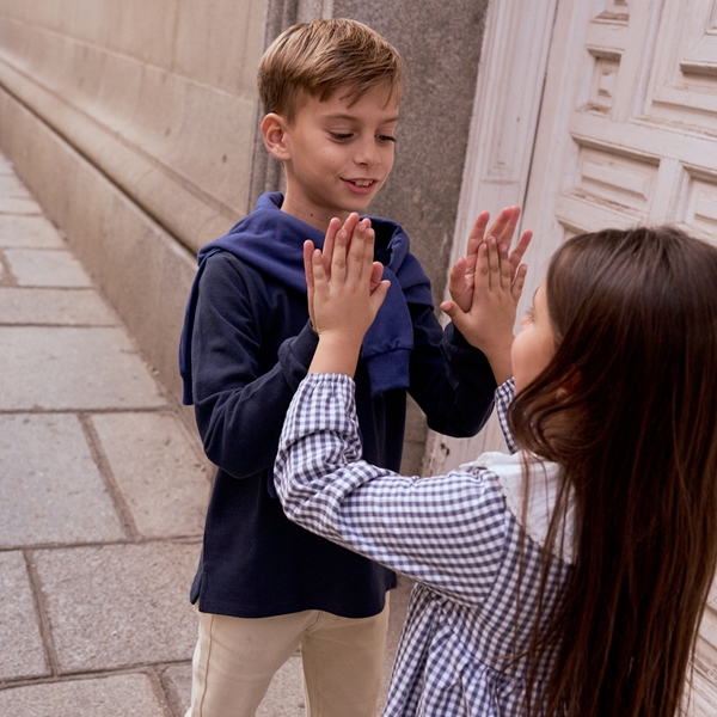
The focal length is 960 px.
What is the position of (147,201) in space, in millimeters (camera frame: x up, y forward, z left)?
(855, 5227, 1147)

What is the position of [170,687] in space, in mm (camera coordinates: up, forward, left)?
(-918, 2680, 525)

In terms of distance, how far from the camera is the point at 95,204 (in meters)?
6.53

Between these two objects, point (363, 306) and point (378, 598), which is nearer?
point (363, 306)

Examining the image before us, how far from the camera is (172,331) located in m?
4.70

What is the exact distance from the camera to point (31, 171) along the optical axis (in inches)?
361

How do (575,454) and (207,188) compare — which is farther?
(207,188)

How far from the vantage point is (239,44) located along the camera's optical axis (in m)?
3.95

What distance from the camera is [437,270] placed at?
3131 millimetres

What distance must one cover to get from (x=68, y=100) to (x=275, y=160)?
5.47m

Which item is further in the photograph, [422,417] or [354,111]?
[422,417]

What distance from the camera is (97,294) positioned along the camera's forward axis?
6.27m

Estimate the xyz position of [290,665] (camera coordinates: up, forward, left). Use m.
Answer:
(-0.92, 2.89, 0.20)

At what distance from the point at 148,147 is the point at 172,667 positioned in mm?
3544

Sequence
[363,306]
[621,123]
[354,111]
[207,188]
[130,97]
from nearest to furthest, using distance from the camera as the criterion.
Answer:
[363,306], [354,111], [621,123], [207,188], [130,97]

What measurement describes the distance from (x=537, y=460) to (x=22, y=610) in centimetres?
217

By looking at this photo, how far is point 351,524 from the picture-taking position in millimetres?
1349

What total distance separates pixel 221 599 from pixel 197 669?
8.6 inches

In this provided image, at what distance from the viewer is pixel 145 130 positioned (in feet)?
18.8

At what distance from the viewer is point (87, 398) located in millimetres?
4613

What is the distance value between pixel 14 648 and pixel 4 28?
10.9 meters

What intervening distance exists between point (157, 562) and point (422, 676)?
203cm

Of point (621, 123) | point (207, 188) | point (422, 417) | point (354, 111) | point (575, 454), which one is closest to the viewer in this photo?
point (575, 454)
